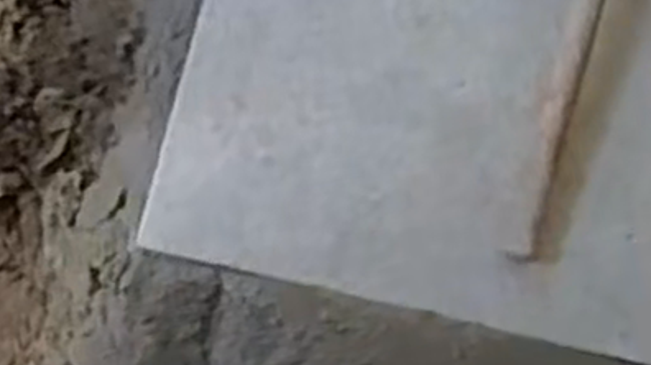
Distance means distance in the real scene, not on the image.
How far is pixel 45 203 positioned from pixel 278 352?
221mm

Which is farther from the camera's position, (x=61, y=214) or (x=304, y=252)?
(x=61, y=214)

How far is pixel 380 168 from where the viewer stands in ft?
2.45

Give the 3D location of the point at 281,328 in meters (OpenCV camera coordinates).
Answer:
(-0.028, 0.095, 0.729)

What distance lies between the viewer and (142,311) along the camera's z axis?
738 millimetres

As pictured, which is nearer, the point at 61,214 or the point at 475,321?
the point at 475,321

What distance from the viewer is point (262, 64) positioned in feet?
2.53

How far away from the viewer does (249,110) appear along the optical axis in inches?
30.07

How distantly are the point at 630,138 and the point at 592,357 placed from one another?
149 mm

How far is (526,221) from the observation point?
73.5 cm

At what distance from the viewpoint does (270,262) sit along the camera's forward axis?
73.8 centimetres

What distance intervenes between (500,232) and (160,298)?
0.23 meters

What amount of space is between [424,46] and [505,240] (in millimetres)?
144

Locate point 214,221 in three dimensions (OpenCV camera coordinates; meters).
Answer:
(-0.074, 0.026, 0.748)

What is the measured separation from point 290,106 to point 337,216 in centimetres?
8.3

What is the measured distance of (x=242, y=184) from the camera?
29.60 inches

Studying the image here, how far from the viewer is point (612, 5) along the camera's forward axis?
0.76 m

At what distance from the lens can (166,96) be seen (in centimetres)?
78.2

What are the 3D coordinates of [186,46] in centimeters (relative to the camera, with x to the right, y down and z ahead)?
(-9.6, -9.4, 78.4)

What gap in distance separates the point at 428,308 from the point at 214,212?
0.15m

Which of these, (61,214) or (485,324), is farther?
(61,214)
